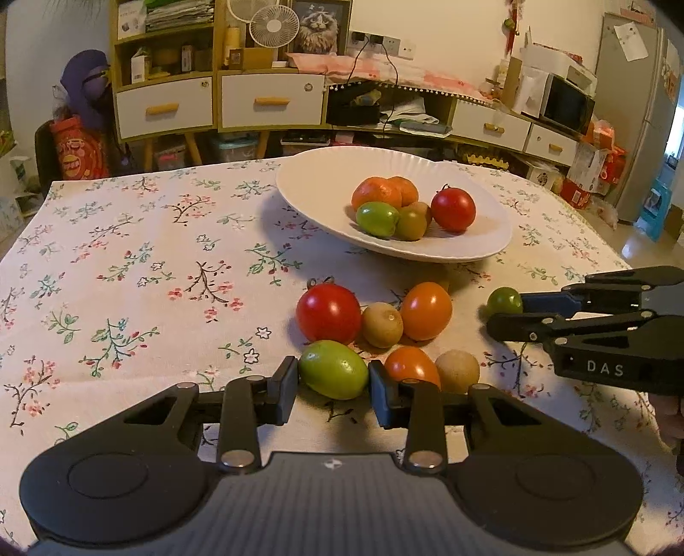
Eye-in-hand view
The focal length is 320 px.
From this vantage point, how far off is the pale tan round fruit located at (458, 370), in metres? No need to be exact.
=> approximately 0.15 m
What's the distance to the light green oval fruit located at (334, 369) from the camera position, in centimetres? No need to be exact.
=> approximately 14 cm
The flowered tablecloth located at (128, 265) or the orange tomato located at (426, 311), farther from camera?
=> the flowered tablecloth
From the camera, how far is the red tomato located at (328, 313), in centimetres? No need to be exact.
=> approximately 17 cm
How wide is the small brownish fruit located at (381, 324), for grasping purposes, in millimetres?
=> approximately 24 mm
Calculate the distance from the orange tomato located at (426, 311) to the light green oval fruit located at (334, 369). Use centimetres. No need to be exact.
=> approximately 7 cm
